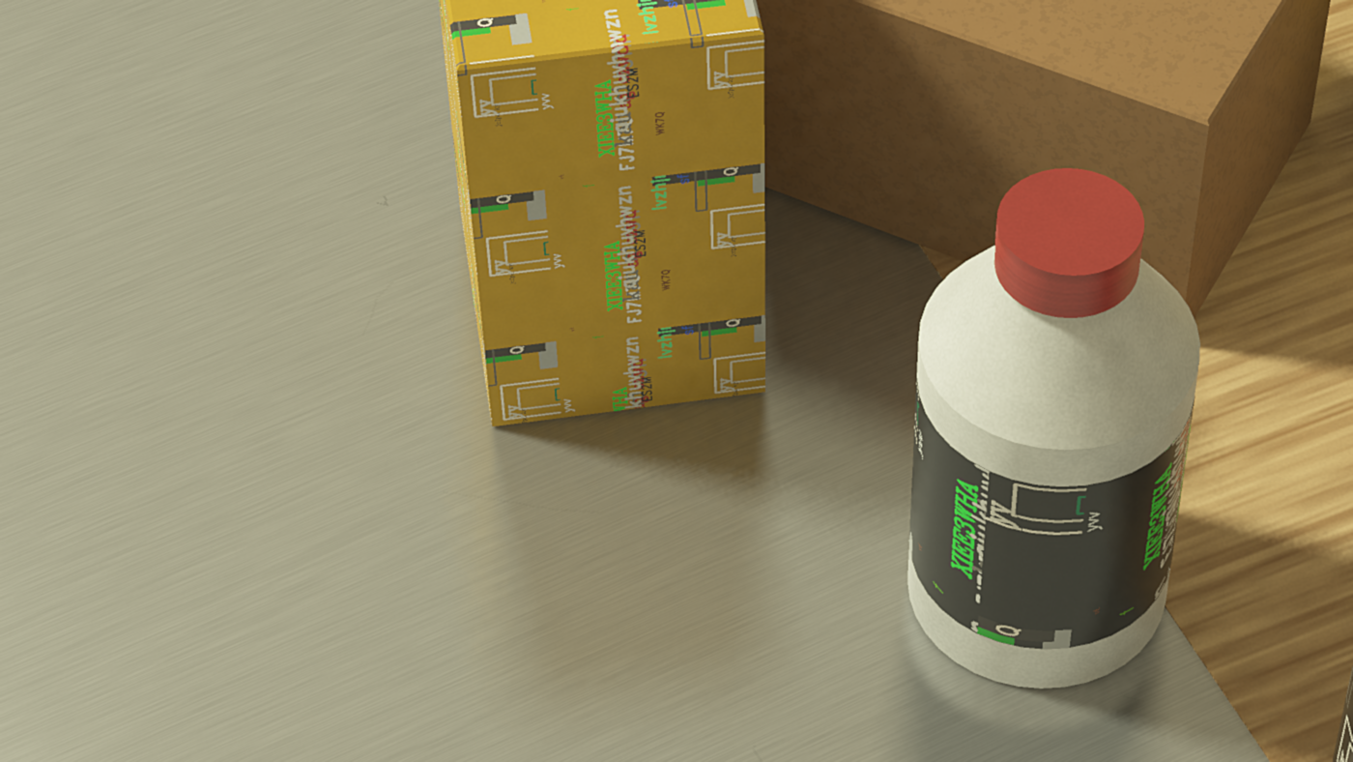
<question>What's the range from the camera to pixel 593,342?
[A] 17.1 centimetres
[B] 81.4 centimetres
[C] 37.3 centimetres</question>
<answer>B</answer>
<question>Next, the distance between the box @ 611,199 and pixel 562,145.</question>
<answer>2.2 centimetres</answer>
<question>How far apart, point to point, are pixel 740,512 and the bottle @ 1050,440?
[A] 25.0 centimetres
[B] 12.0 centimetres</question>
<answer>B</answer>
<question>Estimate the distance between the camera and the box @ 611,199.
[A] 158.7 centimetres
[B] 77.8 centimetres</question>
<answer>B</answer>
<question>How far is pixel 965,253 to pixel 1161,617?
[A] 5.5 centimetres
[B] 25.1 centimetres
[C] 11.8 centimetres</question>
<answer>C</answer>
